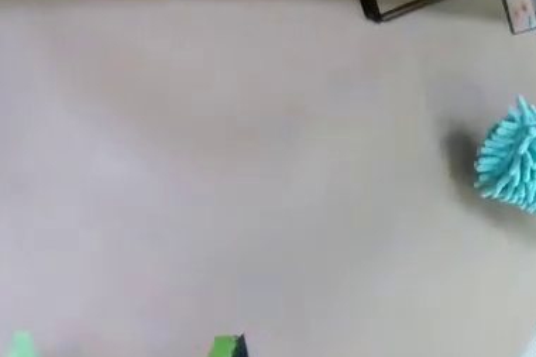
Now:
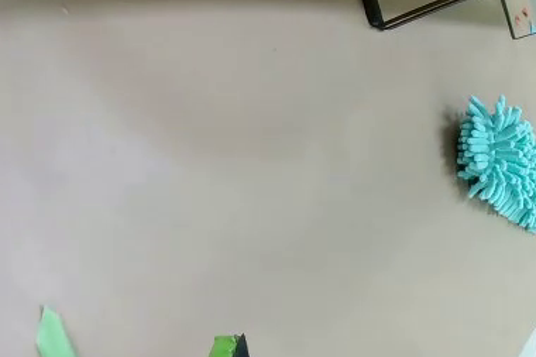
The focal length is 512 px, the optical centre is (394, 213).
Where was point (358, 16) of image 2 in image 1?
[354, 8]
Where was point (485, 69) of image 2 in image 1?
[485, 65]
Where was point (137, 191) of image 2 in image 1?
[114, 197]
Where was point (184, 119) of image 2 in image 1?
[166, 118]
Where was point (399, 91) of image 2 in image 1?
[398, 87]
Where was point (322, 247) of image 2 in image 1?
[316, 254]
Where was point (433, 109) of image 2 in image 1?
[434, 108]
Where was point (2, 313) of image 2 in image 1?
out of view
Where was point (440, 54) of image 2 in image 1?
[440, 48]
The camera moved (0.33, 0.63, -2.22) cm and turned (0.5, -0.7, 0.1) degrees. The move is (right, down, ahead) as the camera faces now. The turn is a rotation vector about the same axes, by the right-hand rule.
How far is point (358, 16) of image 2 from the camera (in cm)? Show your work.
In image 1: (354, 8)
Lens distortion: too large to triangulate
Estimated depth ≈ 42.3 cm
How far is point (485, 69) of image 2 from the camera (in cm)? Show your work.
In image 1: (485, 65)
Lens distortion: too large to triangulate
Estimated depth ≈ 64.7 cm
